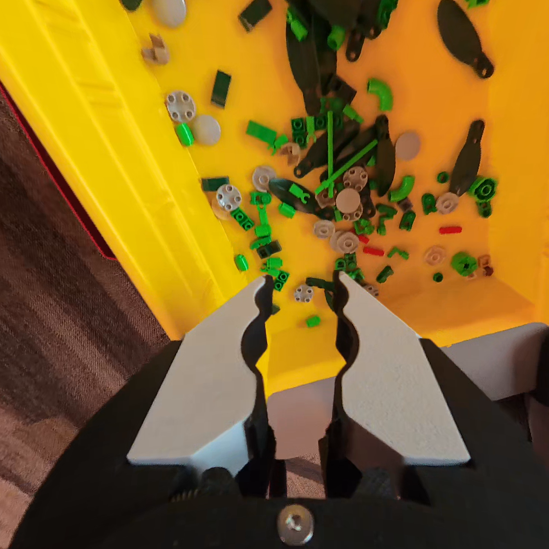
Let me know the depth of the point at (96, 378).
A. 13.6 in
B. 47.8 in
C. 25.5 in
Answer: B
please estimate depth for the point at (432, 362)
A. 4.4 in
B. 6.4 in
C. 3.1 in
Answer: C
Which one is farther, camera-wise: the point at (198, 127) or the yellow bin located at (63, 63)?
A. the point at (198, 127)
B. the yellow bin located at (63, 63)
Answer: A
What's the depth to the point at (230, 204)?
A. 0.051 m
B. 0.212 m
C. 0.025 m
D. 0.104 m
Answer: B
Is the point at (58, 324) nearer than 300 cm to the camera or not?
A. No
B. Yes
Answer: B
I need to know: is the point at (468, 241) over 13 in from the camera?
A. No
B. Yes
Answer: A
